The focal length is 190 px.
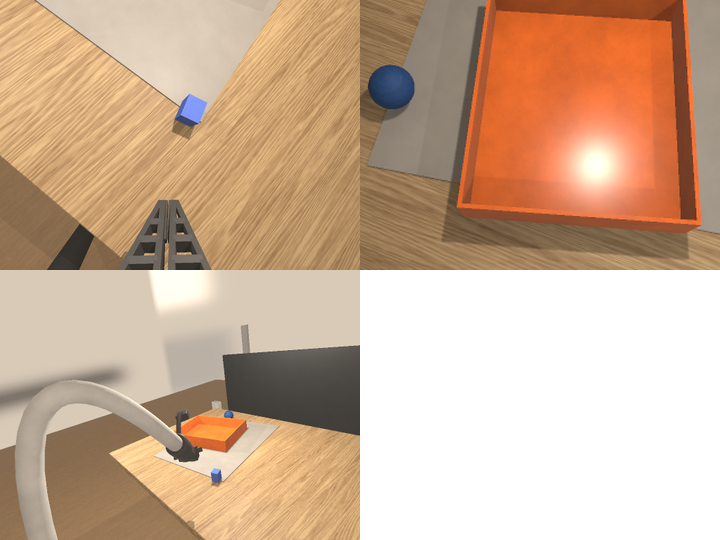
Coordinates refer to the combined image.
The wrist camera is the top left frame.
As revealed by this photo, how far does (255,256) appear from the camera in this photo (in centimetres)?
29.3

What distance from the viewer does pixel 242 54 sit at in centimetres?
30.8

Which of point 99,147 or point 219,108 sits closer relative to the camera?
point 99,147

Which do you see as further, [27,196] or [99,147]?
[27,196]

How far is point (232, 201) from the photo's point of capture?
0.951 ft

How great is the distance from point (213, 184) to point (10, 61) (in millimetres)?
312

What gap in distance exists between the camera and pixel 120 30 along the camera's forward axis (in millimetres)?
264

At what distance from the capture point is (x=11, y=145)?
8.93 inches

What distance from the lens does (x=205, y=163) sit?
28.3cm

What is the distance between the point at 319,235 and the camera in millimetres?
323

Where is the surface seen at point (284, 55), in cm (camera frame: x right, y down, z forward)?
(18.4, -14.0, 33.1)

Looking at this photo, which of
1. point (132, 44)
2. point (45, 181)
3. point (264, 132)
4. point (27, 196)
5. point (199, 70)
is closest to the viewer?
point (45, 181)

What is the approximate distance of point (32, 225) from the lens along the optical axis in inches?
39.17

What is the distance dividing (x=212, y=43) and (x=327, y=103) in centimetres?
24.2

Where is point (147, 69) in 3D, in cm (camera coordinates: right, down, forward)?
(-4.6, -9.4, 26.9)

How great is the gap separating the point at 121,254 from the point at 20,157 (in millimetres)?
176

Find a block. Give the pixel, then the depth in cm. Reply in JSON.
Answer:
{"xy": [191, 110], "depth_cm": 24.1}

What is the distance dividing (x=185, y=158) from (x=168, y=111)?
7.4 cm
